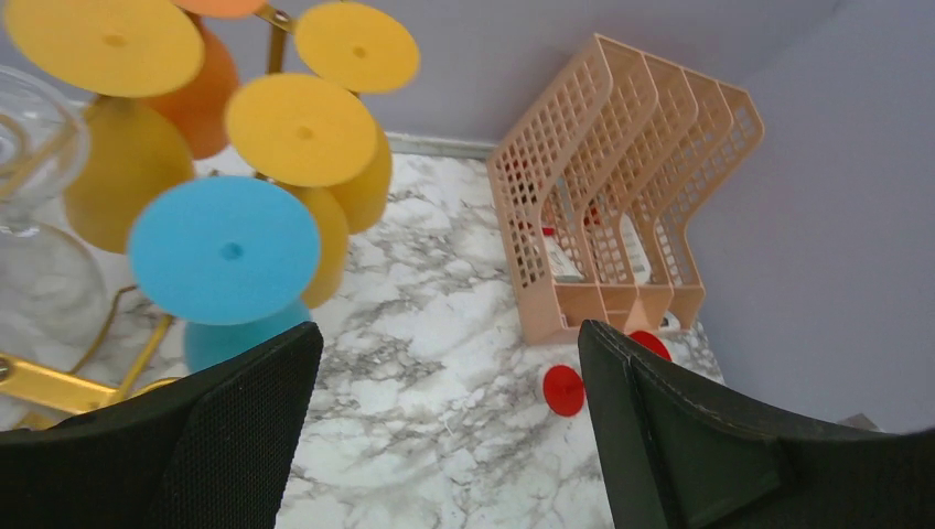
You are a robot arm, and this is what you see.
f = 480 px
The Euclidean distance from the gripper fingertips to the yellow feet at (301, 129) is 0.160 meters.
